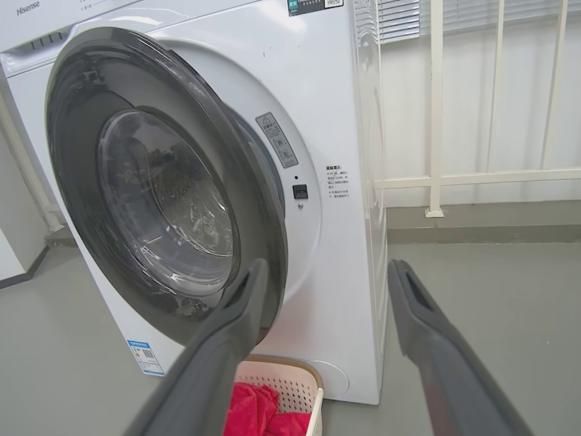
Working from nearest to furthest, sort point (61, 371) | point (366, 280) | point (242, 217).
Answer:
point (242, 217) → point (366, 280) → point (61, 371)

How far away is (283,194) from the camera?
506 millimetres

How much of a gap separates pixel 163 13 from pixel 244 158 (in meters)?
0.27

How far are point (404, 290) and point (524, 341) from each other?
87.0 cm

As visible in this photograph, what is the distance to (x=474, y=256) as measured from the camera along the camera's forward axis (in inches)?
43.74

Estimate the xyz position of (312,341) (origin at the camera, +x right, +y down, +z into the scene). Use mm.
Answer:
(40, 240, 575)

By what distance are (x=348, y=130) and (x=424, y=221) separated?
1028 mm

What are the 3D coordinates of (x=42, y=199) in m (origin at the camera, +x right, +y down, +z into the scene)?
(-1.657, -0.119, 2.157)

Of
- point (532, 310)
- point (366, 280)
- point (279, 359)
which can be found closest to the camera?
point (366, 280)

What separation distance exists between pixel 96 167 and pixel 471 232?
4.126 ft

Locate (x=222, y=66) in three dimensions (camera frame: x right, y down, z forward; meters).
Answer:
(-0.096, -0.214, 0.459)

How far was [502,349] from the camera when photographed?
68.6cm

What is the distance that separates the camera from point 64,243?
2130mm

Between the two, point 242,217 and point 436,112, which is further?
point 436,112

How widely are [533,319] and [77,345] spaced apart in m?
1.42

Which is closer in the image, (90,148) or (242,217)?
(242,217)

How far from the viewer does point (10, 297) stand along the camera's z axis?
5.093 feet

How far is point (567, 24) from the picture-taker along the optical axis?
105.2cm

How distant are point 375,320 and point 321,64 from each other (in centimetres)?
41.6

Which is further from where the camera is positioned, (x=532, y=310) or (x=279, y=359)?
(x=532, y=310)

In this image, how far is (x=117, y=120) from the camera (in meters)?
0.52

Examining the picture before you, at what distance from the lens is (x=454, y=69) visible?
1.26 meters

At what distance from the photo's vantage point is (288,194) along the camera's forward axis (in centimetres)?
50.1
